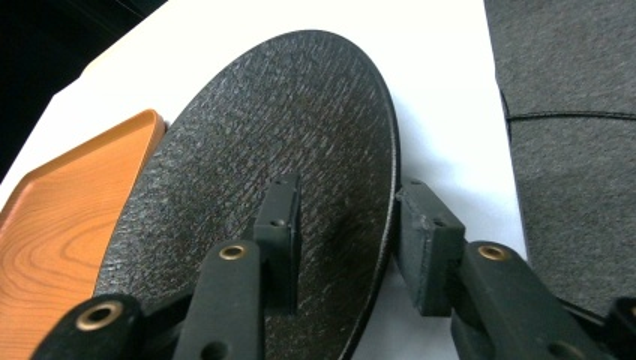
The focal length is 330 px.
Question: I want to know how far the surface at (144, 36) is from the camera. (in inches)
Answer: The depth is 18.0 inches.

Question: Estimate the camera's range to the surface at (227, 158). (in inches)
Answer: Looks like 7.5 inches.

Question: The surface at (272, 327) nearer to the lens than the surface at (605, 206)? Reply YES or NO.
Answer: YES

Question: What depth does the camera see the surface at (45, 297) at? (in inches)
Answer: 10.7 inches.

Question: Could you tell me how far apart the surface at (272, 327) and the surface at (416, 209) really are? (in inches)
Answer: Straight line: 2.2 inches.

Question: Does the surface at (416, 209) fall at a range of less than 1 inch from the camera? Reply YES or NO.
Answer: NO

